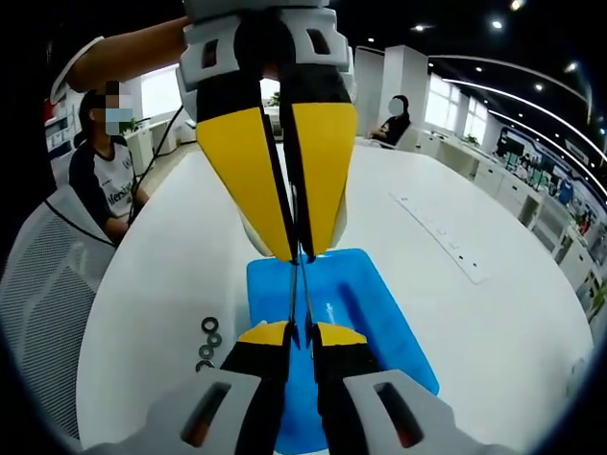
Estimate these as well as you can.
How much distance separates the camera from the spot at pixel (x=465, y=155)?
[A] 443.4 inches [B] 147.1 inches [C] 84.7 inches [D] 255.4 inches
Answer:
C
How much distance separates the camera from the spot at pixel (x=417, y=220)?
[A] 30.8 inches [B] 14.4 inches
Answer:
B
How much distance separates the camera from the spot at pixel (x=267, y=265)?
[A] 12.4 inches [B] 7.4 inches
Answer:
B
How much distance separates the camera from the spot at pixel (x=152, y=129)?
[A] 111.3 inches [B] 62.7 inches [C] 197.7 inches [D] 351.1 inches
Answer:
A
